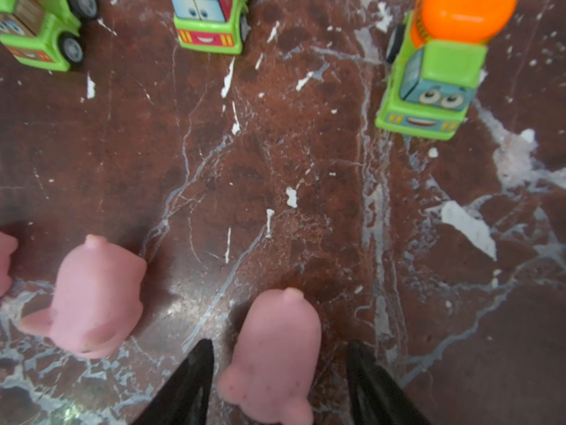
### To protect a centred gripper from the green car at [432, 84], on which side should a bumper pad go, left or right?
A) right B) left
A

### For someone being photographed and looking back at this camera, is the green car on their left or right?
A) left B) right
A

